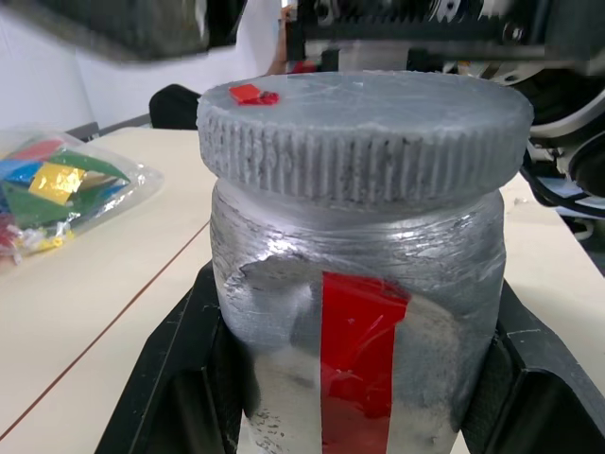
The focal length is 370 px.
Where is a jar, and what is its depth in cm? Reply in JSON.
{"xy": [354, 312], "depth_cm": 5.5}
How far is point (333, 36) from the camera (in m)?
0.091
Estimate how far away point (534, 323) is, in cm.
6.4
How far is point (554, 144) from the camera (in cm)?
21.3
